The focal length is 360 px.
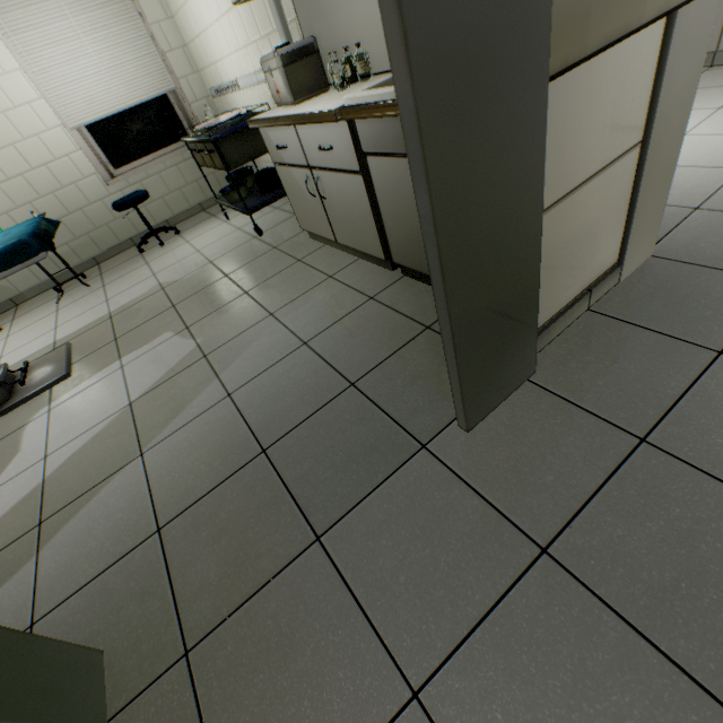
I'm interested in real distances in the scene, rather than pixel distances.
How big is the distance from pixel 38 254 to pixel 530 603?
298cm

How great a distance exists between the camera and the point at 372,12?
1985 millimetres

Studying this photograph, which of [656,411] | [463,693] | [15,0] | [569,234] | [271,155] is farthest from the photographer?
[15,0]

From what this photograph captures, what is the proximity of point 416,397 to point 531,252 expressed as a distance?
0.73 m

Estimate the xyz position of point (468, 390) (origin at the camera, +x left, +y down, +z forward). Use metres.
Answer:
(-0.36, 0.10, 1.23)

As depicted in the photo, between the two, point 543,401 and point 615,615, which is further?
point 543,401

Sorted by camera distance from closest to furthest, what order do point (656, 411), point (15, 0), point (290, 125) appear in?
point (656, 411), point (290, 125), point (15, 0)

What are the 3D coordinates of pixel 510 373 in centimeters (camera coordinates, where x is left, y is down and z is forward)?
(-56, 4, 135)

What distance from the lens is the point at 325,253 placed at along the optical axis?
2879 millimetres

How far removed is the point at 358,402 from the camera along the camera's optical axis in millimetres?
1642

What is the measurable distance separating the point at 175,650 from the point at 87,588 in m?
0.52

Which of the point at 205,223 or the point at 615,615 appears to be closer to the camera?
the point at 615,615

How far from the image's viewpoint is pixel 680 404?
1.21 metres

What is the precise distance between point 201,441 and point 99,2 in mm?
4856

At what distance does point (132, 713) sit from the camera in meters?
1.04

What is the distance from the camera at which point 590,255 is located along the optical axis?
1479 mm

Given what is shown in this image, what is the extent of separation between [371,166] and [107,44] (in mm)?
4127

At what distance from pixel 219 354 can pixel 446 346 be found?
1.64 m

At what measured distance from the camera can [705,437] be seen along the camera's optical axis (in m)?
1.12

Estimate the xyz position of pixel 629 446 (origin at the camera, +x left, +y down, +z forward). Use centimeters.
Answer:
(-87, 28, 117)

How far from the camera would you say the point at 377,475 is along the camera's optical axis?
4.44 feet

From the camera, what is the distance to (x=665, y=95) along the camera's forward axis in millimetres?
1234
